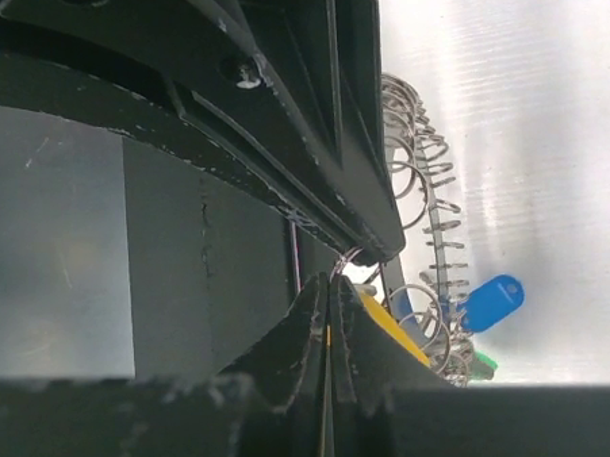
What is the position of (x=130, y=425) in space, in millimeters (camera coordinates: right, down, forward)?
(-11, 12, 32)

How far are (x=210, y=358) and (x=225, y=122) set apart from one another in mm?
287

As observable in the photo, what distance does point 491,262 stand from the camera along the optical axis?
0.315 m

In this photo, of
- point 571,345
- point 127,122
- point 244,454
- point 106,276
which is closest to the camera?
point 244,454

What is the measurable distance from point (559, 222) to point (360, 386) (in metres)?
0.269

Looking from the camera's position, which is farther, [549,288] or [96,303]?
[96,303]

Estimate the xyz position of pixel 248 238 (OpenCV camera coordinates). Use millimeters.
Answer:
(-39, 7, 371)

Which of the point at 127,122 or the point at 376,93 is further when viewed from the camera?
the point at 376,93

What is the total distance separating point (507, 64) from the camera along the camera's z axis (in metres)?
0.317

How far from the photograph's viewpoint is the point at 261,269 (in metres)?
0.367

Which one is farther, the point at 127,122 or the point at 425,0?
the point at 425,0

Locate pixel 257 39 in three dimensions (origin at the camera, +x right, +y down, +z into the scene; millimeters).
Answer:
(-11, -43, 121)

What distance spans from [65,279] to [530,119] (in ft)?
1.188

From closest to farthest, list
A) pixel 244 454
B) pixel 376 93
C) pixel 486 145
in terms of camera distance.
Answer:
pixel 244 454 < pixel 376 93 < pixel 486 145

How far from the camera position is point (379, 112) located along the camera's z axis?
0.491 feet

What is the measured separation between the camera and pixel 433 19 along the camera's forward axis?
0.335 m

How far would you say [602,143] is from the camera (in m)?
0.296

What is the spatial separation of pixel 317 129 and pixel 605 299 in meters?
0.244

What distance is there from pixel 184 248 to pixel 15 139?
0.624 ft

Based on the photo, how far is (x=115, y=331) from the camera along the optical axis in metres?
0.408

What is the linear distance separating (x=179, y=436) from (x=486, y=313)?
0.970ft

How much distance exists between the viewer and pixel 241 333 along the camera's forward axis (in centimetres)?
37.0

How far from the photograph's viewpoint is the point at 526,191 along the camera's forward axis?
0.310 m
